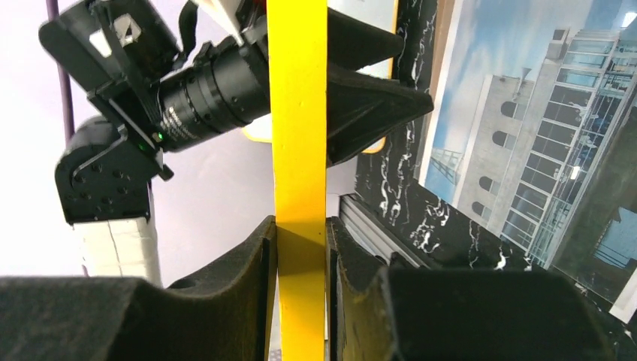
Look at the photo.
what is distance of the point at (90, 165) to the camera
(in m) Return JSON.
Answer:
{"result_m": 0.226}
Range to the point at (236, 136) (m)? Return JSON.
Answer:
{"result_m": 0.639}
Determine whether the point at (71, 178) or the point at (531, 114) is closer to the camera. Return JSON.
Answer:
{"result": "point at (71, 178)"}
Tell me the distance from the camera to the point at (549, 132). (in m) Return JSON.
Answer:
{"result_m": 0.332}
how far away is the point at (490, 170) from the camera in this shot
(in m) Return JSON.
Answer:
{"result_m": 0.403}
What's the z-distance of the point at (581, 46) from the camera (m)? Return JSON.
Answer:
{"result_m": 0.297}
